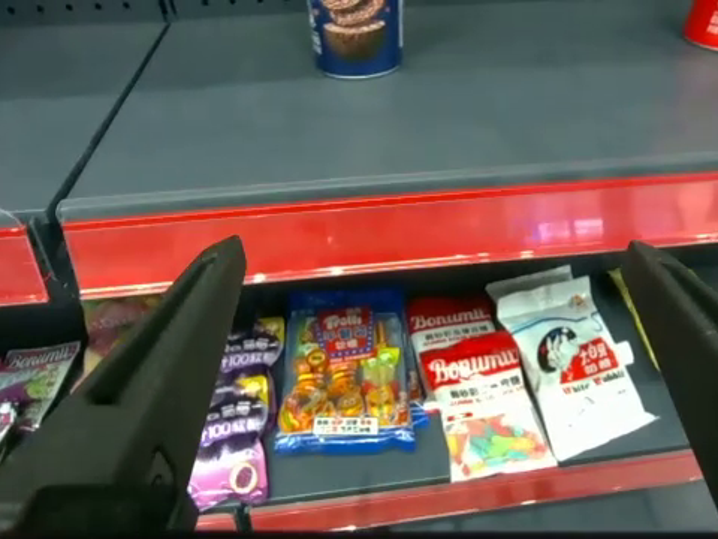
- Do you think the point at (x=11, y=53) or the point at (x=428, y=98) is closer to the camera? Return JSON.
- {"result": "point at (x=428, y=98)"}
- Do you think the point at (x=606, y=223) or the point at (x=383, y=324) is closer to the camera? Return JSON.
- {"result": "point at (x=606, y=223)"}
- Do you think the point at (x=666, y=226) or the point at (x=130, y=503) is closer to the camera? Return JSON.
- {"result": "point at (x=130, y=503)"}
- Judge whether the point at (x=246, y=316) lies more than 320 mm away from the camera. Return JSON.
- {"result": true}
